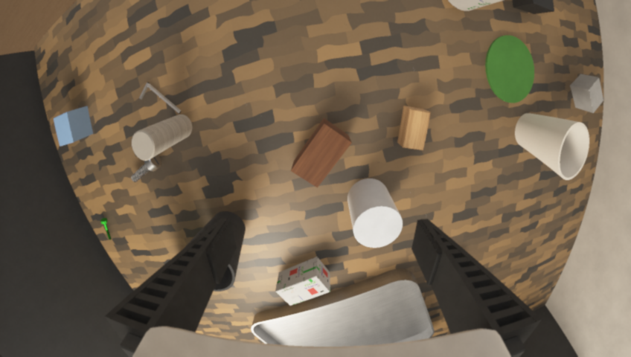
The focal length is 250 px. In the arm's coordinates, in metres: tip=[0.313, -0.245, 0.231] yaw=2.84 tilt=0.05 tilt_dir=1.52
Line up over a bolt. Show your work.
Bolt: pixel (147, 166)
Spot straight below the gripper: (322, 143)
Gap right in the image ~ -0.229 m
Gap up in the image ~ -0.026 m
Image right, in the arm's axes = (cos(yaw), sin(yaw)) = (cos(2.84), sin(2.84)) = (-0.955, 0.297)
Image up, in the arm's axes = (-sin(yaw), cos(yaw)) = (-0.297, -0.955)
Move = gap right * image right + gap up * image up = -0.229 * (-0.955, 0.297) + (-0.026) * (-0.297, -0.955) = (0.226, -0.043) m
Goal = tip + move = (0.313, -0.245) + (0.226, -0.043) = (0.539, -0.288) m
Distance to move = sqrt(0.226**2 + (-0.043)**2) = 0.230 m
Already lined up (within 0.02 m)? 0.230 >= 0.02, so no
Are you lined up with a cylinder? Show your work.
Cylinder: pixel (373, 213)
Spot straight below the gripper: (322, 143)
Gap right in the image ~ 0.052 m
Gap up in the image ~ -0.062 m
Image right, in the arm's axes = (cos(yaw), sin(yaw)) = (cos(2.84), sin(2.84)) = (-0.955, 0.297)
Image up, in the arm's axes = (-sin(yaw), cos(yaw)) = (-0.297, -0.955)
Move = gap right * image right + gap up * image up = 0.052 * (-0.955, 0.297) + (-0.062) * (-0.297, -0.955) = (-0.031, 0.075) m
Goal = tip + move = (0.313, -0.245) + (-0.031, 0.075) = (0.282, -0.170) m
Distance to move = sqrt((-0.031)**2 + 0.075**2) = 0.081 m
Lined up (within 0.02 m)? 0.081 >= 0.02, so no
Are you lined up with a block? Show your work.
Block: pixel (321, 153)
Spot straight below the gripper: (322, 143)
Gap right in the image ~ -0.002 m
Gap up in the image ~ -0.011 m
Image right, in the arm's axes = (cos(yaw), sin(yaw)) = (cos(2.84), sin(2.84)) = (-0.955, 0.297)
Image up, in the arm's axes = (-sin(yaw), cos(yaw)) = (-0.297, -0.955)
Move = gap right * image right + gap up * image up = -0.002 * (-0.955, 0.297) + (-0.011) * (-0.297, -0.955) = (0.005, 0.010) m
Goal = tip + move = (0.313, -0.245) + (0.005, 0.010) = (0.318, -0.235) m
Distance to move = sqrt(0.005**2 + 0.010**2) = 0.011 m
Lined up (within 0.02 m)? 0.011 < 0.02, so yes
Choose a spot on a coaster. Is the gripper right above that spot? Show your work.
Coaster: pixel (510, 68)
Spot straight below the gripper: (322, 143)
Gap right in the image ~ 0.245 m
Gap up in the image ~ 0.101 m
Image right, in the arm's axes = (cos(yaw), sin(yaw)) = (cos(2.84), sin(2.84)) = (-0.955, 0.297)
Image up, in the arm's axes = (-sin(yaw), cos(yaw)) = (-0.297, -0.955)
Move = gap right * image right + gap up * image up = 0.245 * (-0.955, 0.297) + 0.101 * (-0.297, -0.955) = (-0.264, -0.024) m
Goal = tip + move = (0.313, -0.245) + (-0.264, -0.024) = (0.049, -0.269) m
Distance to move = sqrt((-0.264)**2 + (-0.024)**2) = 0.265 m
Lined up (within 0.02 m)? 0.265 >= 0.02, so no
